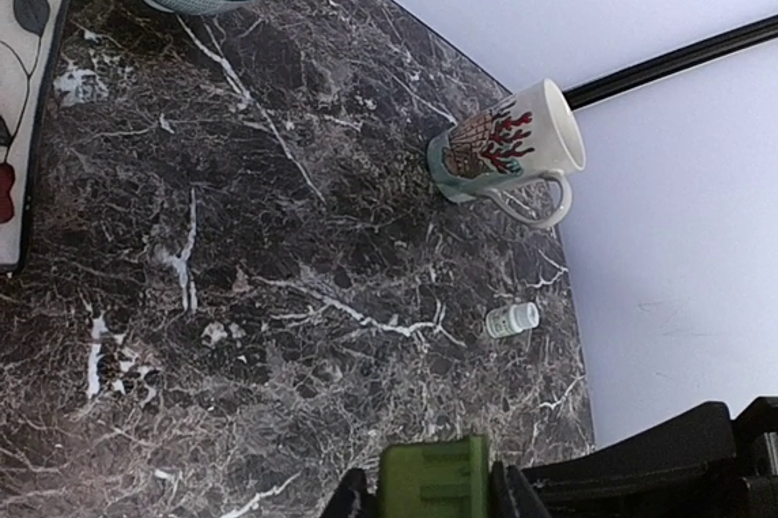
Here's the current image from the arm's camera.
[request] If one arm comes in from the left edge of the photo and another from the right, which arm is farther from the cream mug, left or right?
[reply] left
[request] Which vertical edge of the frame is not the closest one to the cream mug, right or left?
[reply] left
